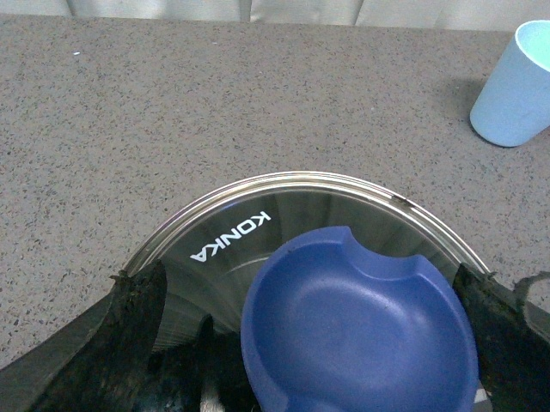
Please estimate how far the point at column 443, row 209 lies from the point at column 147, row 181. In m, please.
0.231 meters
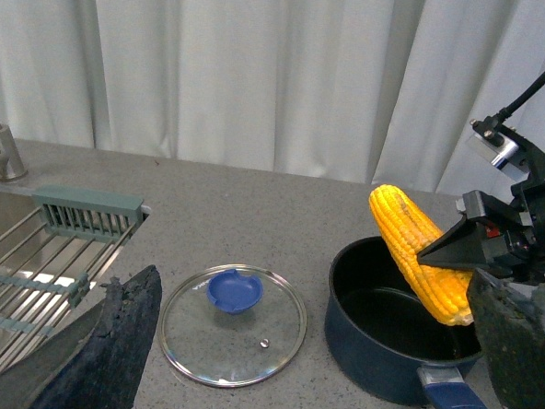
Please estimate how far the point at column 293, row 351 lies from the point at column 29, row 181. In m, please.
0.583 meters
